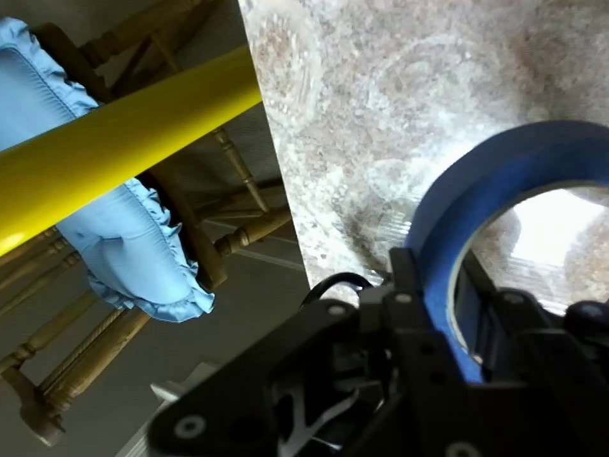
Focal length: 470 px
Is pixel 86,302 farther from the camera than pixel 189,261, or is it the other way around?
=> pixel 86,302
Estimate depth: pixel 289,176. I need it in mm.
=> about 319 mm
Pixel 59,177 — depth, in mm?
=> about 398 mm
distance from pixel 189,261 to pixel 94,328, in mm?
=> about 338 mm
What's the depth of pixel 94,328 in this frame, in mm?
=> about 935 mm
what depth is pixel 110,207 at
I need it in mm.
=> about 722 mm
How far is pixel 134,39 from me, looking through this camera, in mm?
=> about 778 mm
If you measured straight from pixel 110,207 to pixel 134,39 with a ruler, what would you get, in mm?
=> about 279 mm
